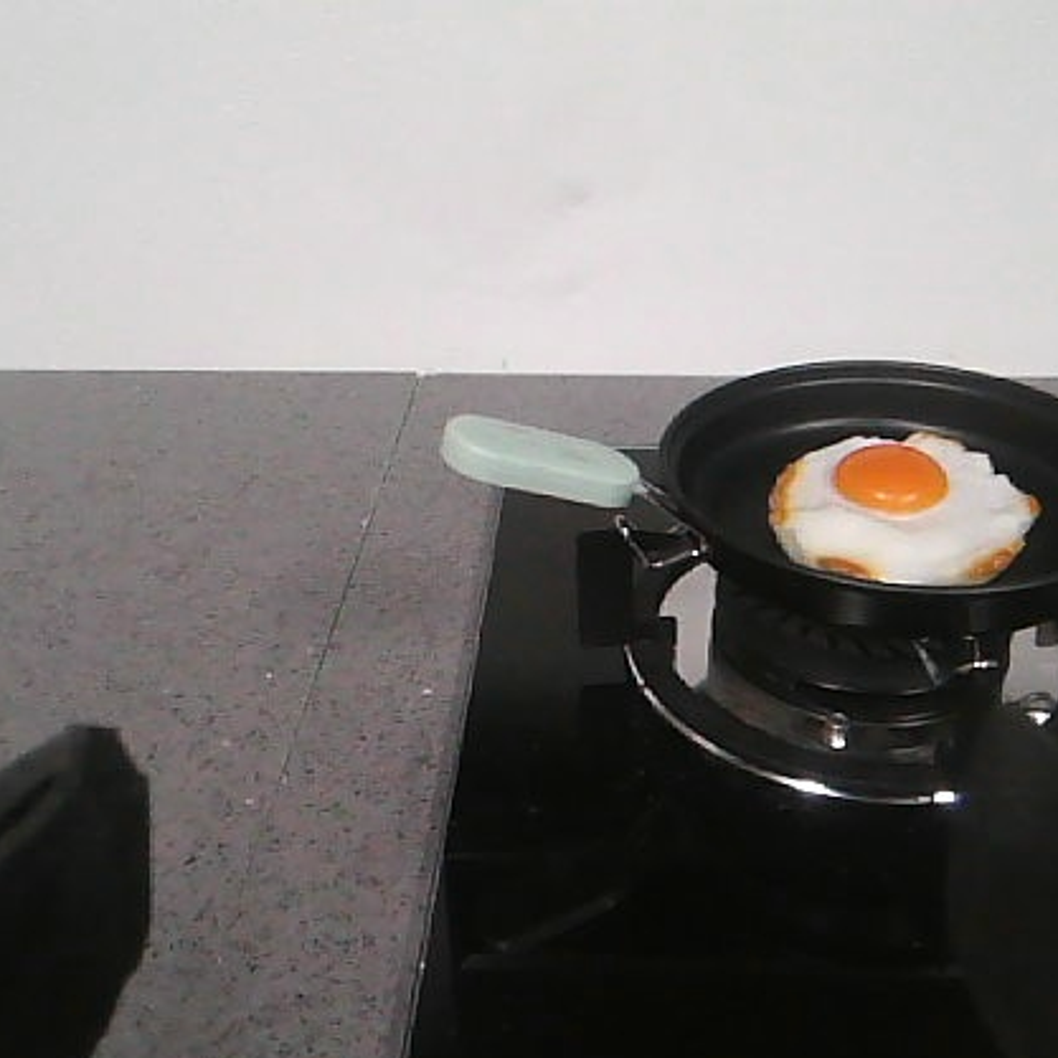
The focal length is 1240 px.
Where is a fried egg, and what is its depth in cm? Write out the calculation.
Position in the image: (914, 508)
Endpoints: (770, 508), (1038, 508)
Size in pixels = 1038 - 770 = 268 px
Real size: about 9.3 cm
Distance = focal length * real size / size in pixels = 1240 * 9.3 / 268 = 43.0 cm
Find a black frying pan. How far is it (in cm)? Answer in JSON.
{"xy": [726, 445], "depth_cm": 48.5}
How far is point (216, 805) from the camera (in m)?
0.417
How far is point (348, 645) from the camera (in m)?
0.494
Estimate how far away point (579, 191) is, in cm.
65.9
